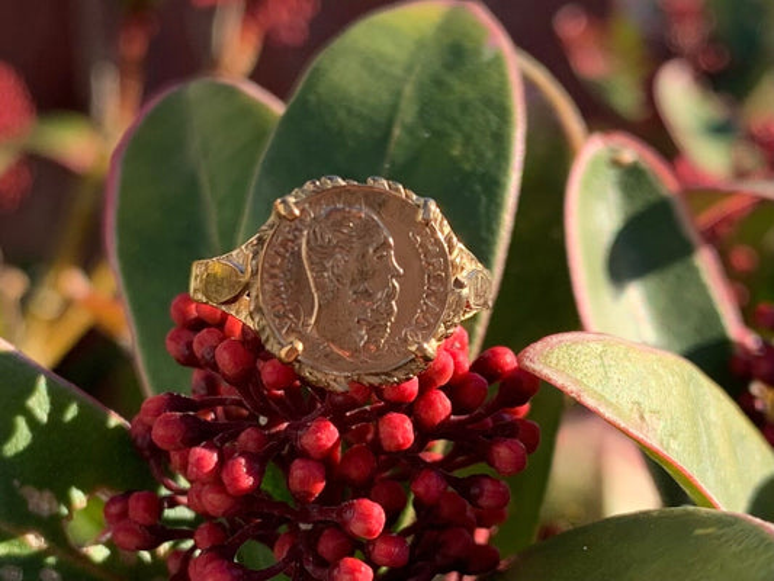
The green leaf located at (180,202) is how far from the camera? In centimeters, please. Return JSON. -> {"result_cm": 14}
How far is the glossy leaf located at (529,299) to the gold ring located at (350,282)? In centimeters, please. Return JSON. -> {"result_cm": 3}
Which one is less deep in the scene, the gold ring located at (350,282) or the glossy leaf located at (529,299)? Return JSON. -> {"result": "gold ring"}
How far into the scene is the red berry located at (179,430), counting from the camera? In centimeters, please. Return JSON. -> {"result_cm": 11}
